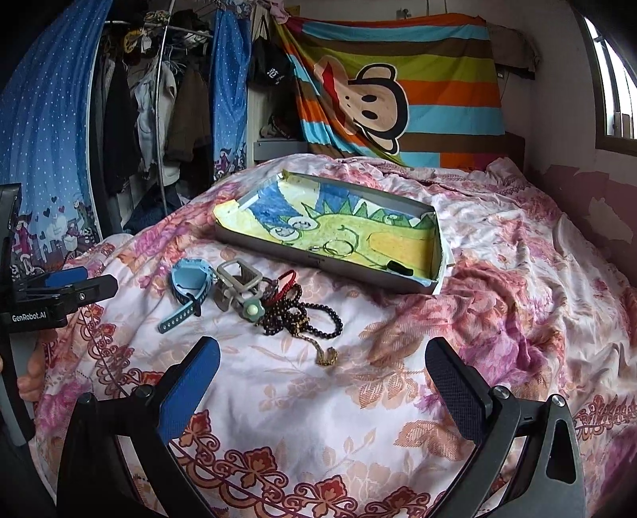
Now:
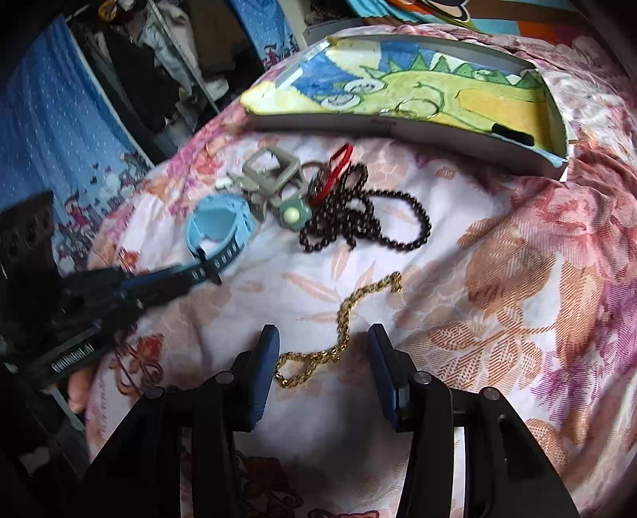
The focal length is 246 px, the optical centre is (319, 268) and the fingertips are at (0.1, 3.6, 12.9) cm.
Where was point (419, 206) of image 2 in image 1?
[334, 313]
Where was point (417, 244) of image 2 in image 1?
[334, 334]
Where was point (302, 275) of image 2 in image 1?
[264, 347]
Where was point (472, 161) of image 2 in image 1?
[371, 286]
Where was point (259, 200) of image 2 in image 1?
[228, 294]
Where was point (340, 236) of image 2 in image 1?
[285, 328]
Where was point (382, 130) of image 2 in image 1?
[313, 263]
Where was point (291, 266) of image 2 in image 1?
[255, 342]
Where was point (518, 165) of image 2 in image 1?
[402, 288]
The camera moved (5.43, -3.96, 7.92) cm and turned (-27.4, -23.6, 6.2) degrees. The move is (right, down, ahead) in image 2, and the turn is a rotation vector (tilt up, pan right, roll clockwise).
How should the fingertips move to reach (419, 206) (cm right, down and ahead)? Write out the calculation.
Match in image 1: (334, 313)
Lens distortion: too large to triangulate
Depth by eye ≈ 16.2 cm
Right of the camera ≈ 7.2 cm
Down from the camera ≈ -4.5 cm
From the fingertips = (right, down, depth) − fingertips = (7.2, -4.5, 16.2) − (0.1, 3.6, 12.9) = (7.1, -8.1, 3.3) cm
Between the fingers? no
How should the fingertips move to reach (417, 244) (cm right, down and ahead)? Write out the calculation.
Match in image 1: (334, 334)
Lens distortion: too large to triangulate
Depth by eye ≈ 15.1 cm
Right of the camera ≈ 6.4 cm
Down from the camera ≈ -1.6 cm
From the fingertips = (right, down, depth) − fingertips = (6.4, -1.6, 15.1) − (0.1, 3.6, 12.9) = (6.3, -5.2, 2.2) cm
Between the fingers? no
